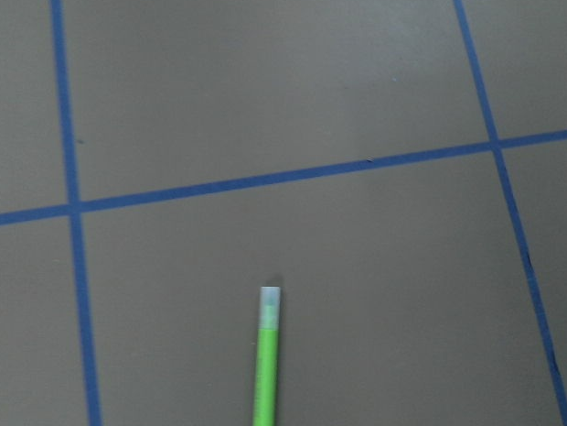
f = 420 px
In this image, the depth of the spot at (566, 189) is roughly 17.6 inches.
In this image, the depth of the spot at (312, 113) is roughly 16.9 inches.
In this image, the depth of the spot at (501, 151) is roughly 17.5 inches.
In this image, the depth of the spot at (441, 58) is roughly 18.1 inches.
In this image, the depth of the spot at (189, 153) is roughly 15.9 inches.
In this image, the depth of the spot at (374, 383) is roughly 15.0 inches.
